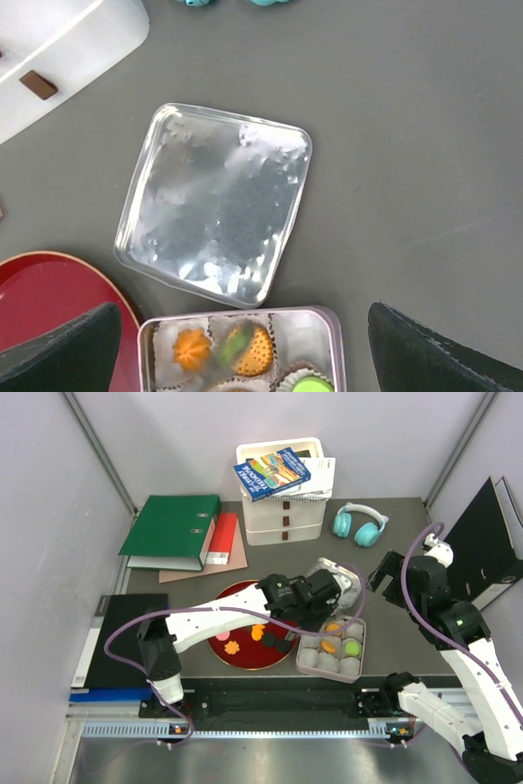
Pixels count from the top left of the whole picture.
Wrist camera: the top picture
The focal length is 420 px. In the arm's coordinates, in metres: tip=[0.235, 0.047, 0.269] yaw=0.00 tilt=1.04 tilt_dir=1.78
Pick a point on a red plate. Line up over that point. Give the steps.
Red plate: pixel (32, 305)
Where the gripper would land: (337, 312)
Error right in the picture ≈ -0.364 m
Error up in the picture ≈ 0.005 m
Picture right, in the arm's axes = (cos(yaw), sin(yaw)) = (cos(0.00), sin(0.00)) = (1.000, 0.000)
Picture up, in the arm's axes = (-sin(yaw), cos(yaw)) = (0.000, 1.000)
Move = error right × picture right + error up × picture up = -0.364 × (1.000, 0.000) + 0.005 × (0.000, 1.000) = (-0.364, 0.005) m
New position = tip + move = (0.235, 0.047) + (-0.364, 0.005) = (-0.129, 0.052) m
Distance to move = √((-0.364)² + 0.005²) = 0.364 m
Already lined up (within 0.02 m)? 0.364 ≥ 0.02, so no
